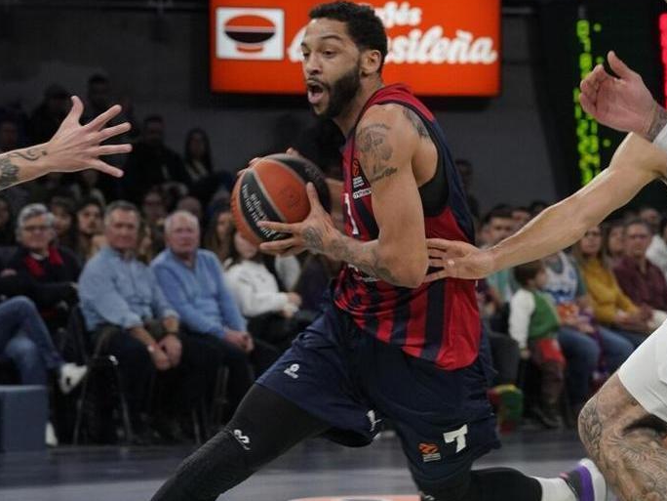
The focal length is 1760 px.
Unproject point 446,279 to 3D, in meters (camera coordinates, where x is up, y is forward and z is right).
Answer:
(-0.10, 5.82, 0.37)

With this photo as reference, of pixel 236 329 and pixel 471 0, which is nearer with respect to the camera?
pixel 236 329

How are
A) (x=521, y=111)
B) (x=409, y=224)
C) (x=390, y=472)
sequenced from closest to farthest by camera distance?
(x=409, y=224), (x=390, y=472), (x=521, y=111)

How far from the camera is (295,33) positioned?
1992 centimetres

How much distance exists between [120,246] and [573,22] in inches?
297

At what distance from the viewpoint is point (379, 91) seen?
5.77 metres

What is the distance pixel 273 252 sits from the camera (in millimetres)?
5668

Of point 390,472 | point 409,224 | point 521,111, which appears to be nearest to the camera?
point 409,224

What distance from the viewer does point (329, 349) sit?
19.0 ft

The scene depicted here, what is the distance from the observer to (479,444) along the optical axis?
5775 mm

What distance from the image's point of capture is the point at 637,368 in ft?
15.0

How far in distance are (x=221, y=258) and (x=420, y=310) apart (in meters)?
8.20

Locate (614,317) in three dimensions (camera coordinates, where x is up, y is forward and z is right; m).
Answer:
(-0.59, 15.37, 2.46)

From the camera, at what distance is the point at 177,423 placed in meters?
13.1

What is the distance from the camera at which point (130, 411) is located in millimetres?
12892

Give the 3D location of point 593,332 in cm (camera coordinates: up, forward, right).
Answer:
(-70, 1512, 223)

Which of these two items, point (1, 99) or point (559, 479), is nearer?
point (559, 479)

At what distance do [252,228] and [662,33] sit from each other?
12022mm

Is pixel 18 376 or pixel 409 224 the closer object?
pixel 409 224

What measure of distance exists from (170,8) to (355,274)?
572 inches

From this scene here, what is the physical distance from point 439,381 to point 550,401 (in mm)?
9290

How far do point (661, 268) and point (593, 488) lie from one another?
1054 centimetres

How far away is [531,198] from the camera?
21559 millimetres
